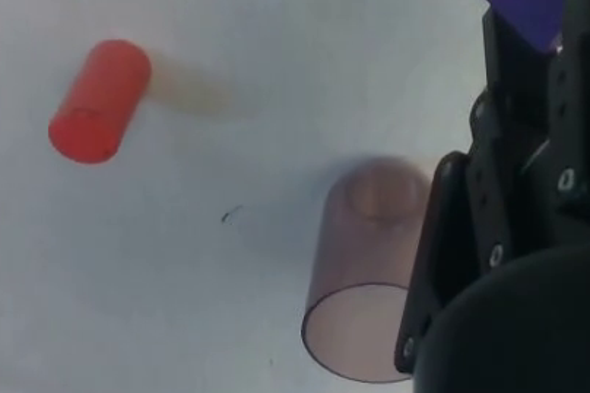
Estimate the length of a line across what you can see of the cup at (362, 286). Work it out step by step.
Physical size ≈ 11.2 cm
Edges: (351, 379), (378, 158)
Size in the image = √((378 - 351)² + (379 - 158)²) = 223 px
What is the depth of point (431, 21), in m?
0.413
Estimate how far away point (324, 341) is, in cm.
40.3
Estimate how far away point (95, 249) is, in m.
0.502
